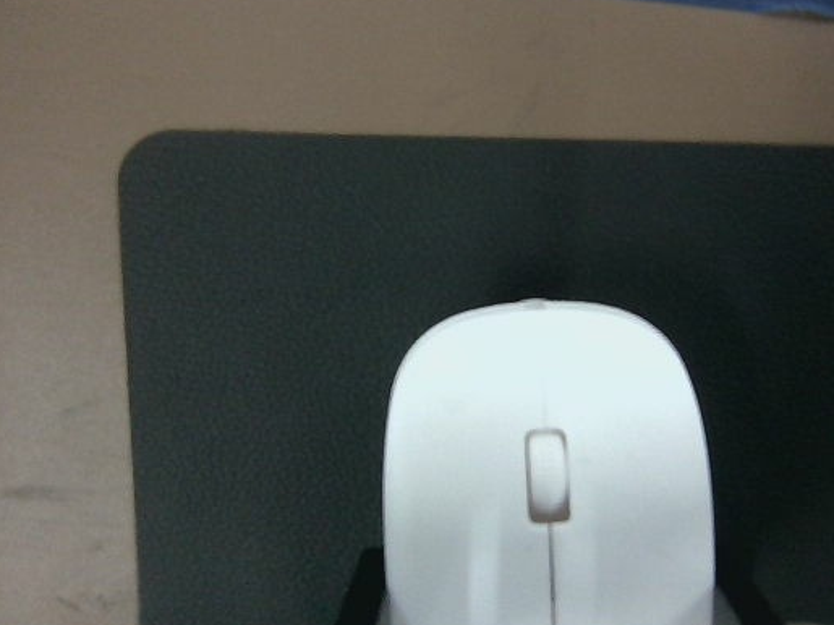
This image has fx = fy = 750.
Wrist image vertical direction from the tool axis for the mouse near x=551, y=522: up
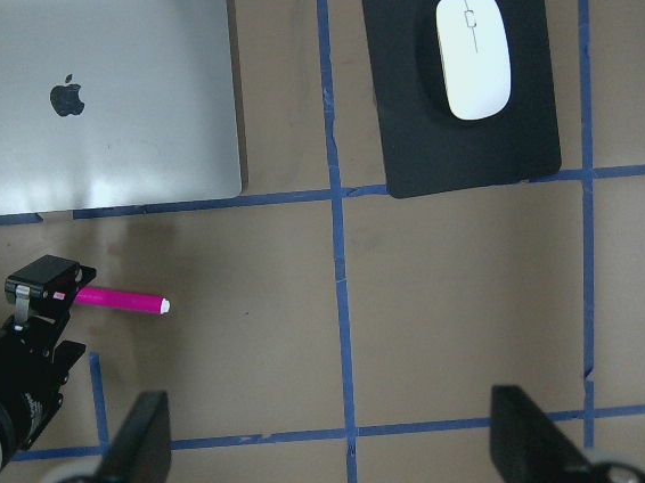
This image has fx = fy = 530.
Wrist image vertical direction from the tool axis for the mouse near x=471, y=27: up
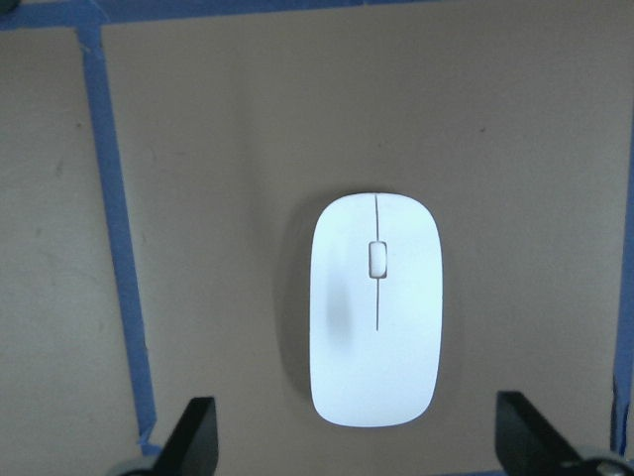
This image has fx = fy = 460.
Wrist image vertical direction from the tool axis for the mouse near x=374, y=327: up
